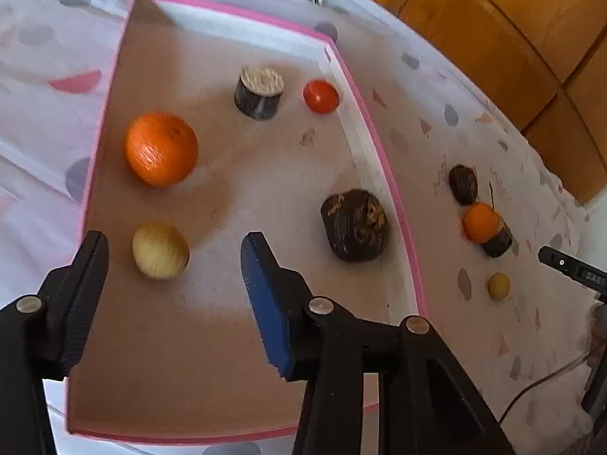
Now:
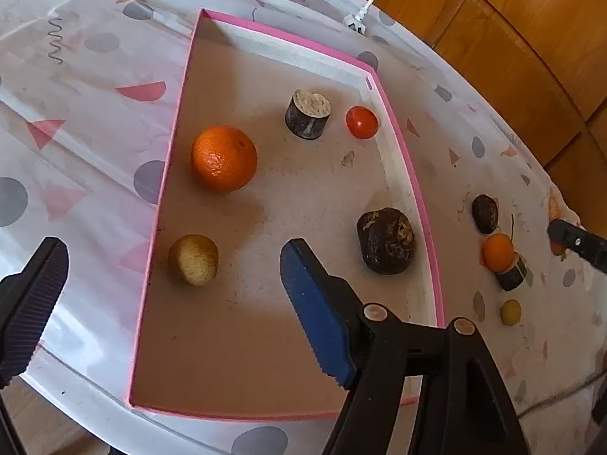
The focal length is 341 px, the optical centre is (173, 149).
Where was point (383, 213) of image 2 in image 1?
[349, 195]
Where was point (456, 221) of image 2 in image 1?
[433, 195]
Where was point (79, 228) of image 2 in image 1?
[9, 237]
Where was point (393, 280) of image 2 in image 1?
[366, 268]
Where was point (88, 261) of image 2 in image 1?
[19, 271]
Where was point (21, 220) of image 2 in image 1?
out of view
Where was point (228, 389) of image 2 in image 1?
[184, 403]
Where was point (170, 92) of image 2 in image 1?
[104, 80]
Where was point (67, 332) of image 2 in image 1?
hidden
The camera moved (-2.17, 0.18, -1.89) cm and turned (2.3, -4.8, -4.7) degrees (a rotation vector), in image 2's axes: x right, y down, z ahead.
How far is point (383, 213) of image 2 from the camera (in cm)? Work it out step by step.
Same point in image 1: (349, 195)
Lens distortion: too large to triangulate
Estimated depth ≈ 19.4 cm
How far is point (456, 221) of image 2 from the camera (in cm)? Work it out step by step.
Same point in image 1: (433, 195)
Lens distortion: too large to triangulate
Estimated depth ≈ 24.6 cm
